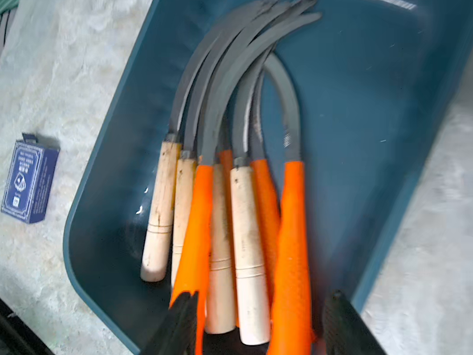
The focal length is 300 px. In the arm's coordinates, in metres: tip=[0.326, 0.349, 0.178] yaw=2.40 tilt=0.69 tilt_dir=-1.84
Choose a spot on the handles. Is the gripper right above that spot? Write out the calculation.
Handles: at (236, 218)
Spot straight below the gripper: (328, 230)
Offset right in the image ≈ -0.073 m
Offset up in the image ≈ 0.009 m
Image right, in the arm's axes = (cos(yaw), sin(yaw)) = (cos(2.40), sin(2.40)) = (-0.737, 0.675)
Image up, in the arm's axes = (-sin(yaw), cos(yaw)) = (-0.675, -0.737)
Move = offset right × image right + offset up × image up = -0.073 × (-0.737, 0.675) + 0.009 × (-0.675, -0.737) = (0.048, -0.056) m
Target = tip + move = (0.326, 0.349) + (0.048, -0.056) = (0.374, 0.293) m
Distance to move = √(0.048² + (-0.056)²) = 0.074 m
Lined up (within 0.02 m)? 0.074 ≥ 0.02, so no
